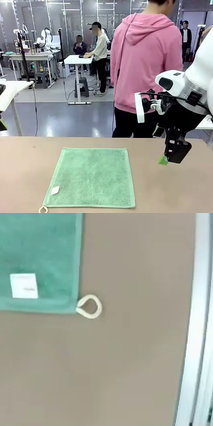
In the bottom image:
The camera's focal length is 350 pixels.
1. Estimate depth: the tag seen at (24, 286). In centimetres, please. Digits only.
43
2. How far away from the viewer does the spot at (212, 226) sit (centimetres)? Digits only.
55
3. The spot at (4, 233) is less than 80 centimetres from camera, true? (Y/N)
Y
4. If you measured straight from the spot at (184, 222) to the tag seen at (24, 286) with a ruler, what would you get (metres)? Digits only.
0.21
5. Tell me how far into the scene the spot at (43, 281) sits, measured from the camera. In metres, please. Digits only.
0.43
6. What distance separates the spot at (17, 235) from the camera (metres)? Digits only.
0.43
